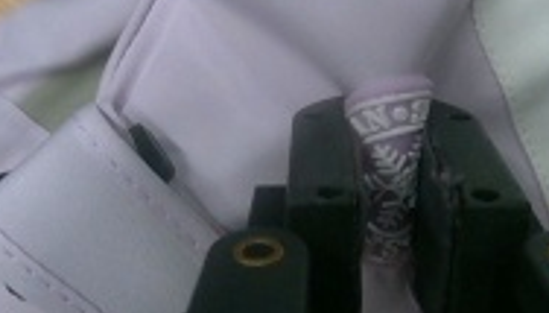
the spot at pixel (240, 74) camera depth: 10.0 centimeters.
the spot at pixel (71, 232) z distance from camera: 9.7 centimeters.
lens-to-spot at pixel (305, 127) distance: 9.1 centimeters.
depth at the spot at pixel (56, 54): 27.6 centimeters.
further back: the spot at pixel (348, 223) or the spot at pixel (521, 68): The spot at pixel (521, 68).
lens-to-spot at pixel (328, 171) distance: 8.0 centimeters.
